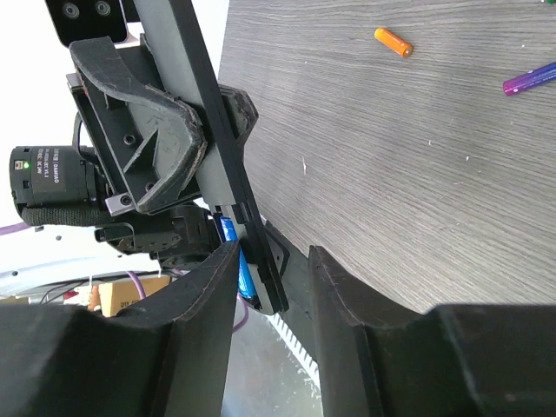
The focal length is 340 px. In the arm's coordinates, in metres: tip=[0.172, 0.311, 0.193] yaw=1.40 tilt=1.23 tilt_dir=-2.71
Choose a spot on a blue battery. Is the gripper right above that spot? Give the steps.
Blue battery: pixel (247, 280)
Going straight down, the gripper lands at: (272, 249)
Error right in the image: about -0.013 m
Error up in the image: about -0.015 m
Image right, in the arm's axes = (cos(yaw), sin(yaw)) = (cos(1.40), sin(1.40)) = (0.170, 0.985)
Image up, in the arm's axes = (-sin(yaw), cos(yaw)) = (-0.985, 0.170)
Move = error right * image right + error up * image up = -0.013 * (0.170, 0.985) + (-0.015) * (-0.985, 0.170) = (0.013, -0.015) m
Goal = tip + move = (0.172, 0.311) + (0.013, -0.015) = (0.185, 0.296) m
Distance to move = sqrt(0.013^2 + (-0.015)^2) = 0.01985 m
Lined up (within 0.02 m)? 0.01985 < 0.02, so yes
